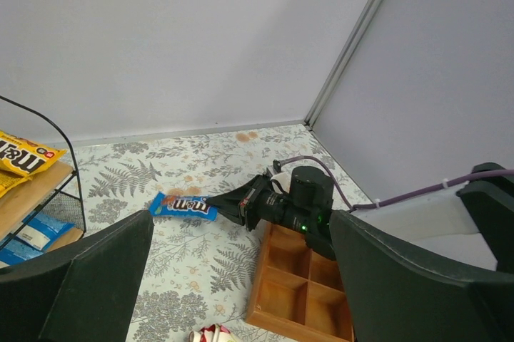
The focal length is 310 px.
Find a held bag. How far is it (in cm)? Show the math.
Pixel: (183, 206)
Edge pixels: (151, 203), (217, 209)
Apparent size = sqrt((217 - 151)**2 + (209 - 203)**2) = 66 px
Physical size ~ 13.6 cm
Depth = focal length * physical size / apparent size = 310 * 13.6 / 66 = 63.9 cm
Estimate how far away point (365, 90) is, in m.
0.882
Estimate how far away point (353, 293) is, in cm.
11.8
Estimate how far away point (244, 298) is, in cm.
54.1
